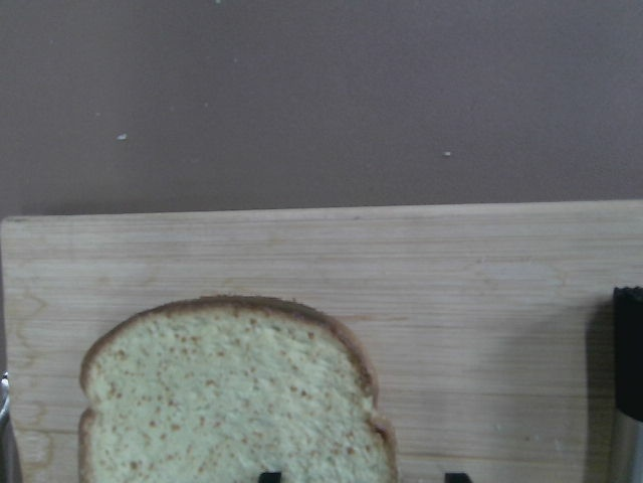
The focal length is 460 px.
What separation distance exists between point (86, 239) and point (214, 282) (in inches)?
2.14

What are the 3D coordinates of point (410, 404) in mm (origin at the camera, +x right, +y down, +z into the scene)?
(31, 58, 163)

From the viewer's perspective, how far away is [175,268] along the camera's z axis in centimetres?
17.6

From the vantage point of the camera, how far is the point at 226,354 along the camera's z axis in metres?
0.15

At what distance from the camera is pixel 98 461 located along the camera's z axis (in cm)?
16.2

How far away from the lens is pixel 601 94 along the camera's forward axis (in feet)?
0.55

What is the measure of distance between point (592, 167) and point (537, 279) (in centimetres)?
4.8

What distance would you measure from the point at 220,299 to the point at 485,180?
10.6 centimetres

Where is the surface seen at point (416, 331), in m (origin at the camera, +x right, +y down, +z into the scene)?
(0.033, 0.032, 0.162)

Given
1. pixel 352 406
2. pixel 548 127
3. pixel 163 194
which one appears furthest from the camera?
pixel 163 194

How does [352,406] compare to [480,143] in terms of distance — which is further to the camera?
[480,143]

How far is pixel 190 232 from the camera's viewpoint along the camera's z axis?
174 millimetres

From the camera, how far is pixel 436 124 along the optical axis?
176mm

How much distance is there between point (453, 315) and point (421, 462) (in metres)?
0.05

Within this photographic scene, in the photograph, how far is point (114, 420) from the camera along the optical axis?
160 mm

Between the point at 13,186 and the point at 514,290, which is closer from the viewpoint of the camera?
the point at 514,290

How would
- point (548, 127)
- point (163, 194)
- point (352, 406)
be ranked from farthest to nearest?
point (163, 194) → point (548, 127) → point (352, 406)

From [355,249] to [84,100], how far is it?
133 millimetres

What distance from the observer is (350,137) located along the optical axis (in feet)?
0.59

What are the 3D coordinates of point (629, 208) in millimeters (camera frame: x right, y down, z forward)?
(100, -10, 151)

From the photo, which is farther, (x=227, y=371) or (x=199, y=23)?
(x=199, y=23)

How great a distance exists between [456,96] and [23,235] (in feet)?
0.58

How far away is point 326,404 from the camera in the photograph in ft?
0.49
